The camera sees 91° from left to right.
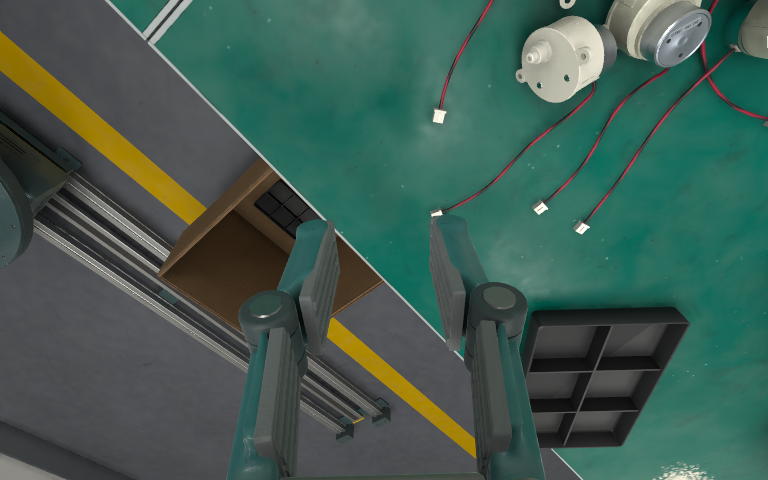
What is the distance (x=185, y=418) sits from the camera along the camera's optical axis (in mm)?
1641

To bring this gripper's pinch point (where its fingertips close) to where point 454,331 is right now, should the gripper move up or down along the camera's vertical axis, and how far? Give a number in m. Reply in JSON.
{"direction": "down", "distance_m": 0.018}

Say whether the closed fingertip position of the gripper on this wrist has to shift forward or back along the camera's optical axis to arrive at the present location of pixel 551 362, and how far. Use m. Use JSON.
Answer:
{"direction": "forward", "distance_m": 0.183}

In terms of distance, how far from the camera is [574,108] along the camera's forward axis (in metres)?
0.213

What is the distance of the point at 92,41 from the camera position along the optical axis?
0.859 metres

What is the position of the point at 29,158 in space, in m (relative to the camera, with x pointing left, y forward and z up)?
(0.826, 0.888, 0.190)

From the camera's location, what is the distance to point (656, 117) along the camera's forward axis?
0.216 m

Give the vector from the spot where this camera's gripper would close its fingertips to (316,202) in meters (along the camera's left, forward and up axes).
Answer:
(0.043, 0.108, 0.034)

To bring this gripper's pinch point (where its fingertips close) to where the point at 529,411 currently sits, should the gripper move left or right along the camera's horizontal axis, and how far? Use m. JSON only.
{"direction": "right", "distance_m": 0.032}

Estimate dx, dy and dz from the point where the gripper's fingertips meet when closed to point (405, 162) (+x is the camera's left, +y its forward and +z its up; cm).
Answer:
(-1.3, 9.4, 5.6)

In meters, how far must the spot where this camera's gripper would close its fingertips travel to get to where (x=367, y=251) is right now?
0.129

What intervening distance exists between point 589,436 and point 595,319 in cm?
17.1

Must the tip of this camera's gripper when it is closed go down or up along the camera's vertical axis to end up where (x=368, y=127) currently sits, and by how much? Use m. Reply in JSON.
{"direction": "up", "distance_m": 0.074}

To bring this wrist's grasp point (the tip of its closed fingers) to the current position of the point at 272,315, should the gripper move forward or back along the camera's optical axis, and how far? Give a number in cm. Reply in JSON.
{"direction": "back", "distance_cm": 3.7}

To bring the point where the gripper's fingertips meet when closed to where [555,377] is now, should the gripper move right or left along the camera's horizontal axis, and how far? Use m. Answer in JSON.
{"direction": "right", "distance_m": 0.152}

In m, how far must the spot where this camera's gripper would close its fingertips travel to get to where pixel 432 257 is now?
0.019

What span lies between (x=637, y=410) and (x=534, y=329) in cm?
15.0

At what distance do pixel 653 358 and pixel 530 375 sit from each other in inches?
3.94

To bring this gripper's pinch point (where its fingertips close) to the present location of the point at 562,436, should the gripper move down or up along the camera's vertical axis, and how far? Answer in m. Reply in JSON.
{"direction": "down", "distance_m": 0.182}

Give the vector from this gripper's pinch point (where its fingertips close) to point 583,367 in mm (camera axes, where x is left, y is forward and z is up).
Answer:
(-165, 178, -96)
